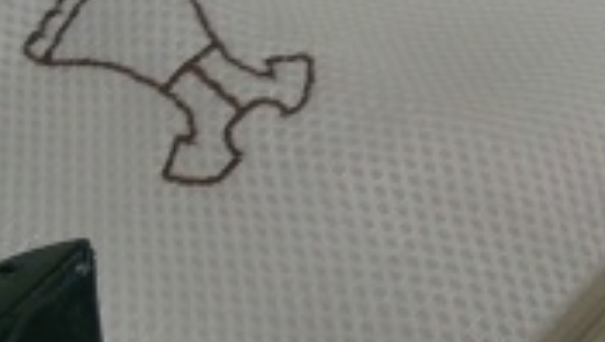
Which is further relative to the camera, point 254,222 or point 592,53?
point 592,53

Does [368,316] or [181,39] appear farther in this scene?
[181,39]

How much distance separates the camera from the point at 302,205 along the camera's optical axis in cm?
16.7

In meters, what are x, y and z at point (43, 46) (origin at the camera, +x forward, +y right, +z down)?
(0.201, -0.066, -0.031)

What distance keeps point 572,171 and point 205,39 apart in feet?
0.31

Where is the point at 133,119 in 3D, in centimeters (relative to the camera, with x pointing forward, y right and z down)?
(18.8, -4.1, -1.2)

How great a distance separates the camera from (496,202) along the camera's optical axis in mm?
160

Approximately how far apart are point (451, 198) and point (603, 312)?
3.9cm

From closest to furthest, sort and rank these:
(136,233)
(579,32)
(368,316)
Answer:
(368,316)
(136,233)
(579,32)

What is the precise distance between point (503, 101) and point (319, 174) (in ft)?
0.16

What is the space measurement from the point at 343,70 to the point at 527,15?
0.06 m

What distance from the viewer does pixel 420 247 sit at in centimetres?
15.4

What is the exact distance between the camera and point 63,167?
7.20 inches

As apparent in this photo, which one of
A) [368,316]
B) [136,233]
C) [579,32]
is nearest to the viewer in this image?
[368,316]

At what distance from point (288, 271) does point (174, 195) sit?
3.5cm

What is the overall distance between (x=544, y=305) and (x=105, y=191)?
101 mm

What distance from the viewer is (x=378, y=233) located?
15.8 centimetres

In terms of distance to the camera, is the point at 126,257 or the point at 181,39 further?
the point at 181,39

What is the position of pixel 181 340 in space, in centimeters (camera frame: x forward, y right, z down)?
(15.6, -2.5, 3.5)

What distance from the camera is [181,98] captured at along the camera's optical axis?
188mm

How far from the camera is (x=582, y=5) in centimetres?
20.7

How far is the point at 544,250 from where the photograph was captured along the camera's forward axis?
0.502ft

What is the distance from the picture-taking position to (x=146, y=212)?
0.569ft
